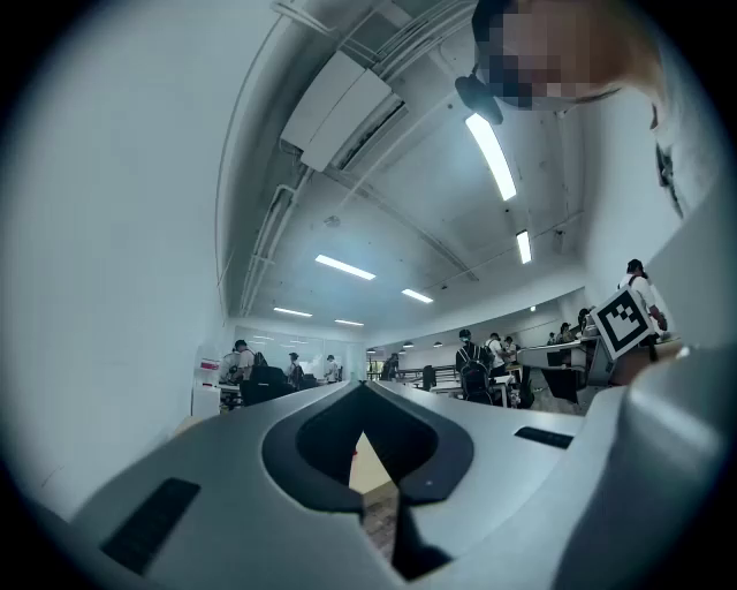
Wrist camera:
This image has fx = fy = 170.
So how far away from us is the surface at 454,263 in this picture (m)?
3.92

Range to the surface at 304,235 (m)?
3.29

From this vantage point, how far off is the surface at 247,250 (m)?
3.14

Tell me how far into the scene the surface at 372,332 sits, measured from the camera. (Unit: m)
6.74

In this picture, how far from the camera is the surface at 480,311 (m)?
4.46

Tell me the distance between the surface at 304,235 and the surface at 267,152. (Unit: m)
1.85

